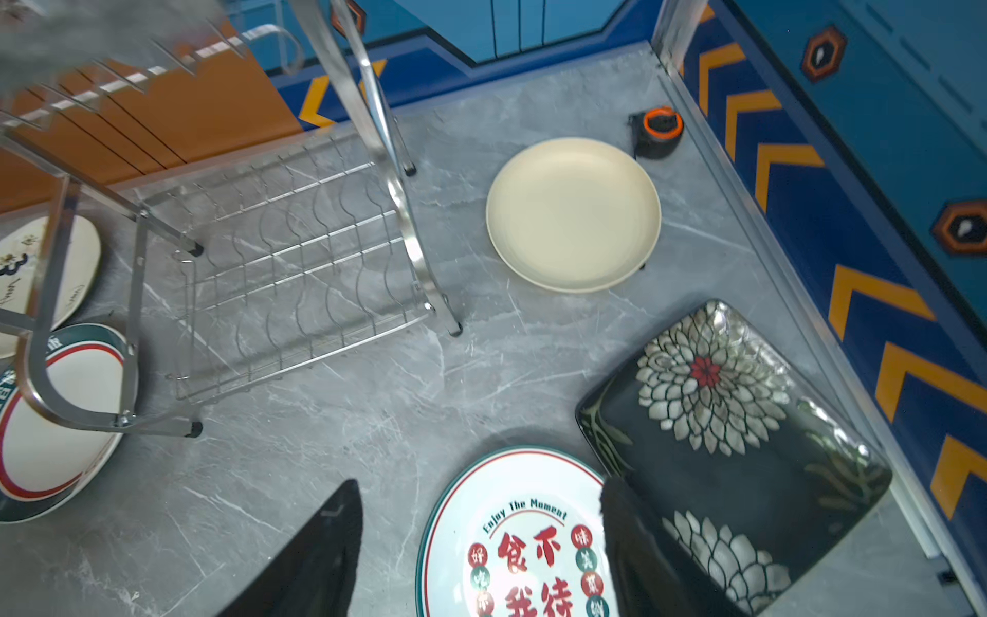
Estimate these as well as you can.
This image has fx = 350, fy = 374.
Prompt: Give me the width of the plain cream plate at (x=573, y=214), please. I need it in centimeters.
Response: It measures about 20.0cm.

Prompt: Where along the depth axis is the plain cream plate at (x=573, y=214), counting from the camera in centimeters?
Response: I'd say 42.3cm.

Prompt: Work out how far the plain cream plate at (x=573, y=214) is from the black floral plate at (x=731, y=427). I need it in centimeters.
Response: Looks like 26.1cm.

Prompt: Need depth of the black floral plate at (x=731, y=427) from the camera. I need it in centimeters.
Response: Looks like 32.1cm.

